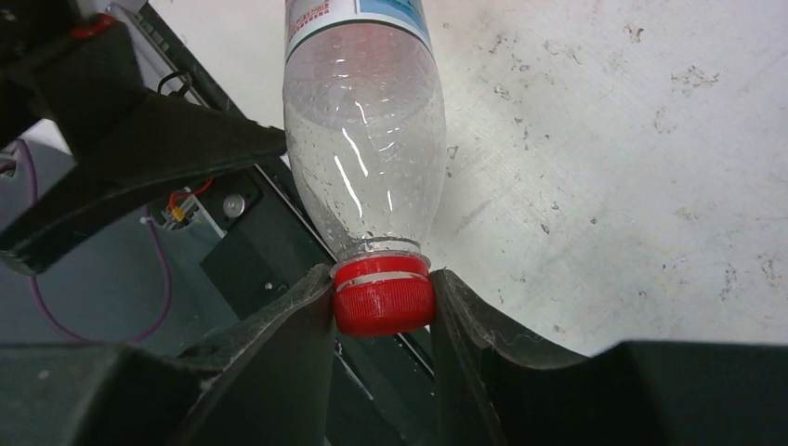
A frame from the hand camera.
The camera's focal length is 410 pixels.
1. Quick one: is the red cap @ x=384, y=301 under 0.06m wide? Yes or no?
Yes
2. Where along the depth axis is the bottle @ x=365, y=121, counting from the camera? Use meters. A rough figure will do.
About 0.13m
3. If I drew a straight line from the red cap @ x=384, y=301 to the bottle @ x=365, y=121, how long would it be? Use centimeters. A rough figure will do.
About 6cm
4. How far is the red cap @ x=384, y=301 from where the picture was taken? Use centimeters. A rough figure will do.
About 11cm
